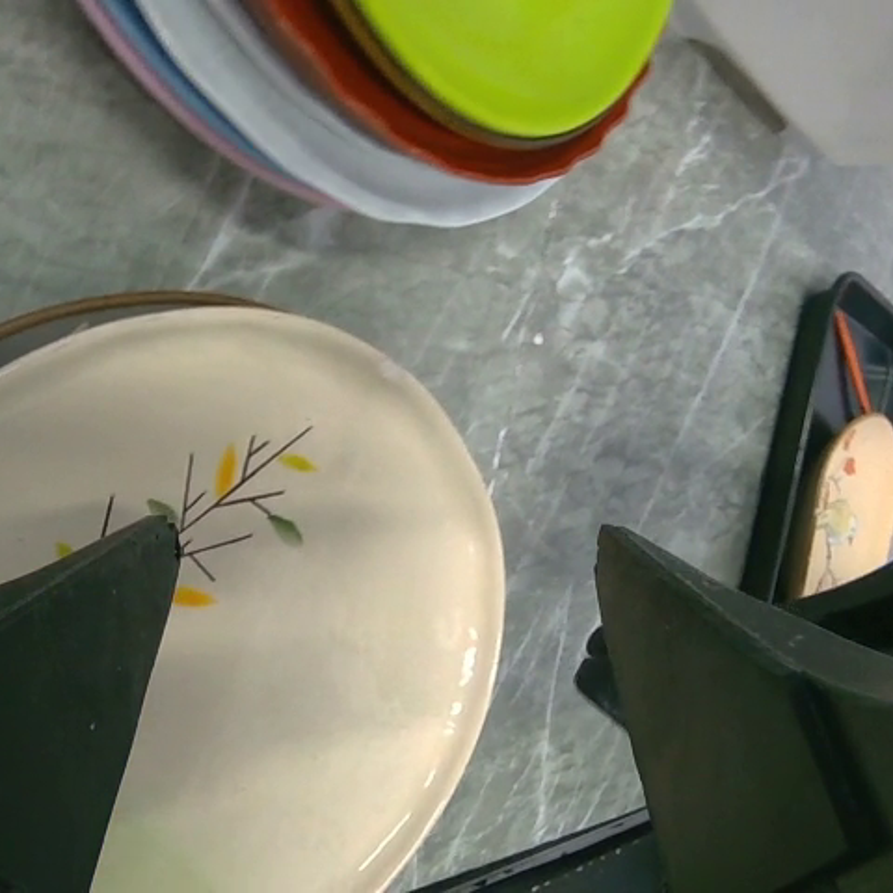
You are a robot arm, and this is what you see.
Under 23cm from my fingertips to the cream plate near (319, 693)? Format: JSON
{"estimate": true}

